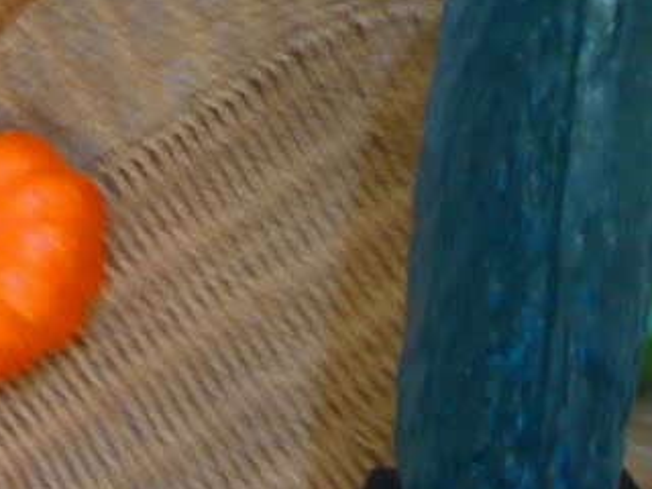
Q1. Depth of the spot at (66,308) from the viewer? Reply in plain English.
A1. Depth: 38.0 centimeters.

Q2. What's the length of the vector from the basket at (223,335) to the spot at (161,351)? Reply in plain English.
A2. roughly 2.1 centimeters

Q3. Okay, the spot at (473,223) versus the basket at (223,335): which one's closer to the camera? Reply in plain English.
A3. Should be the spot at (473,223).

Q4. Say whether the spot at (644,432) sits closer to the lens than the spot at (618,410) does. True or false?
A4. False.

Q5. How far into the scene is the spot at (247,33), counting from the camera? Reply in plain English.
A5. I'd estimate 42.9 centimeters.

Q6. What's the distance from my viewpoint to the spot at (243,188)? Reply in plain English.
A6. Its depth is about 41.9 centimeters.

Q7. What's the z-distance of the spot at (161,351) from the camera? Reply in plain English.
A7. 40.4 centimeters, roughly.

